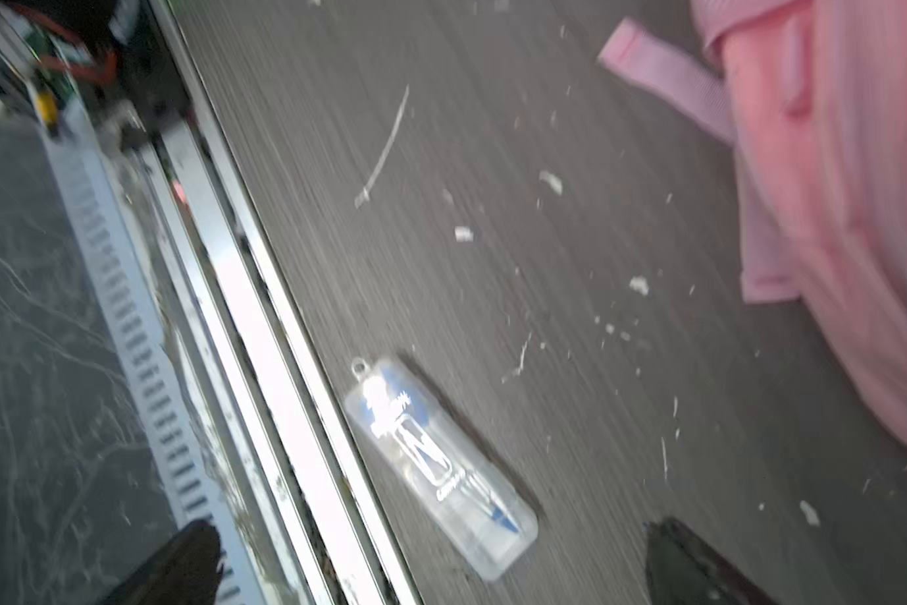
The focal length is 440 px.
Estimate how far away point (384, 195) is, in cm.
28.5
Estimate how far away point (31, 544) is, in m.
0.305
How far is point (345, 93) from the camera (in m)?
0.297
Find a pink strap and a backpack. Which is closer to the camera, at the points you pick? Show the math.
Pink strap: pixel (640, 57), depth ≈ 25.9 cm
Backpack: pixel (894, 13), depth ≈ 17.5 cm
Comparison: 17.5 < 25.9
Closer to the camera: backpack
